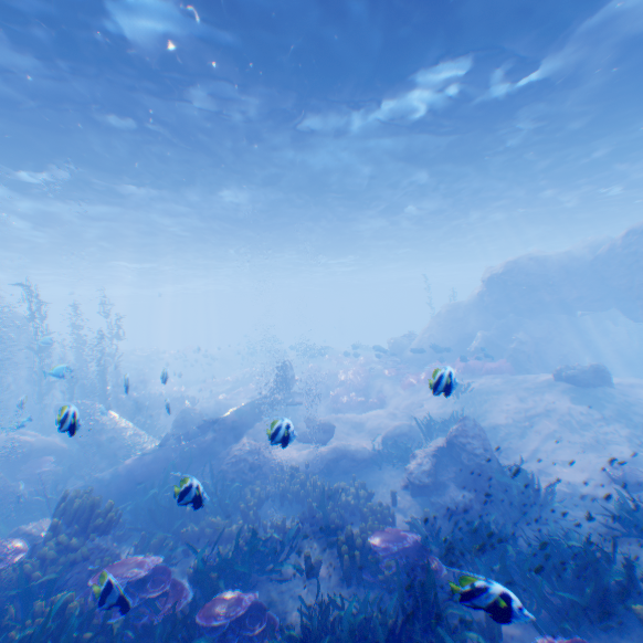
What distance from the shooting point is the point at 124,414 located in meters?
19.3

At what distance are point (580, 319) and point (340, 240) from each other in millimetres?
19029

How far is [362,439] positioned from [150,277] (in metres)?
40.8

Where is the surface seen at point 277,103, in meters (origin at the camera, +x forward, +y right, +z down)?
(11.51, -1.45, -7.19)

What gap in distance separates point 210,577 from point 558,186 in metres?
25.7

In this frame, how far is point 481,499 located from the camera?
10271 mm

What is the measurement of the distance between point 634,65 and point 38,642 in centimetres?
1920

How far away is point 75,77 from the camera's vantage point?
9659 millimetres

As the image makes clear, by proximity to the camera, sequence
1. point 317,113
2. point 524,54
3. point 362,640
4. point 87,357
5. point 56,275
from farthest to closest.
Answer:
point 56,275
point 87,357
point 317,113
point 524,54
point 362,640

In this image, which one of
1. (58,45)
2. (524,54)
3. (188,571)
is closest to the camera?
(188,571)

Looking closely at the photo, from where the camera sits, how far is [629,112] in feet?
45.1

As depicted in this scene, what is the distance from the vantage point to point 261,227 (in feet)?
84.9

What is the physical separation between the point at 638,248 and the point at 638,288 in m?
2.14

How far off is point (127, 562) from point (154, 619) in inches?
42.5

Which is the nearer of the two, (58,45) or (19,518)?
(58,45)

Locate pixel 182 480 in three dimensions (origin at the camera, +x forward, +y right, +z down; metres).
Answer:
(4.55, -1.80, 2.05)

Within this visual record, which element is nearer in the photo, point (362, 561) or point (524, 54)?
point (362, 561)

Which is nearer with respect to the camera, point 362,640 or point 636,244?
point 362,640

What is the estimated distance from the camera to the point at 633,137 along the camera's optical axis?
52.2 ft

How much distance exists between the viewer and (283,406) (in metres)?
26.4

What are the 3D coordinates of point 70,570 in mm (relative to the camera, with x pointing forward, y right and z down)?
(6940, -4989, 4930)

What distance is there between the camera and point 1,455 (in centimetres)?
1300

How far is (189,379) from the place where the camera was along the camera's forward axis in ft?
121
